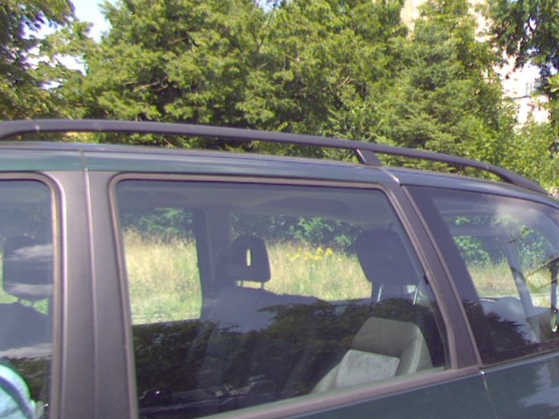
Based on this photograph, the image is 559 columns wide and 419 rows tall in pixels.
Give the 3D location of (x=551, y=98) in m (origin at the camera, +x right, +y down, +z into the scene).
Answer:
(3.34, -1.33, 8.59)

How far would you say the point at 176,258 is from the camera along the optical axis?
1705 mm

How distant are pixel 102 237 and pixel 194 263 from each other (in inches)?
9.2

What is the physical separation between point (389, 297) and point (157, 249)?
7.07ft

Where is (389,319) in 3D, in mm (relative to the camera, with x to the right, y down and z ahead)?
(555, 538, 3643)

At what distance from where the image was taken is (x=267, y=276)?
2938 mm

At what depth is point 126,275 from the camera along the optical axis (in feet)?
5.42

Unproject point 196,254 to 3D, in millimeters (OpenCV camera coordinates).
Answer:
(-180, 98, 1679)

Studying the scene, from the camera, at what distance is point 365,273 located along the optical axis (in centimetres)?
202

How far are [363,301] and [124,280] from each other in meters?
1.97

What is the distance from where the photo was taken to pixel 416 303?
3.59 m

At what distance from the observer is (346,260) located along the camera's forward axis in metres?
1.90

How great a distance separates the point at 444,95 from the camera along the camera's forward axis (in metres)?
20.1

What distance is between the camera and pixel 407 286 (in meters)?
3.70

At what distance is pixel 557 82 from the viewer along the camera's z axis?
27.0ft

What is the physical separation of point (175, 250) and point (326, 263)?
0.37 metres
